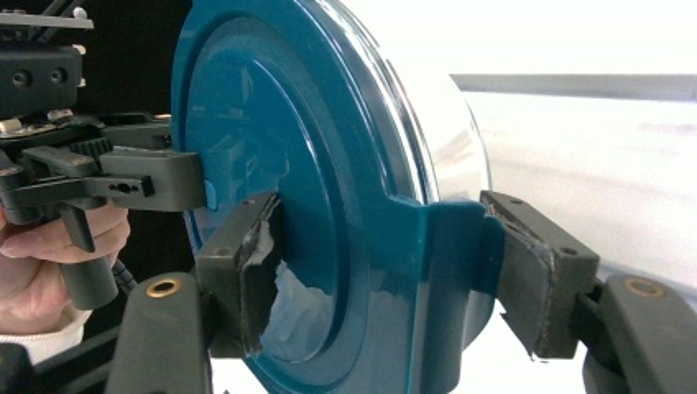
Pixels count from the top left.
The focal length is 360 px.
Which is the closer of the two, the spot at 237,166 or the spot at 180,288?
spot at 180,288
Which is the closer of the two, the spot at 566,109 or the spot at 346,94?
spot at 346,94
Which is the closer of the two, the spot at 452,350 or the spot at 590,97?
spot at 452,350
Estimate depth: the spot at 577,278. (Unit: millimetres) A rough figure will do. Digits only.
65
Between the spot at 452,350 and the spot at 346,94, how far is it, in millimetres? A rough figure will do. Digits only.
56
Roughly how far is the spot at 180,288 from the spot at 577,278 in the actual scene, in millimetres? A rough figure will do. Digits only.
72
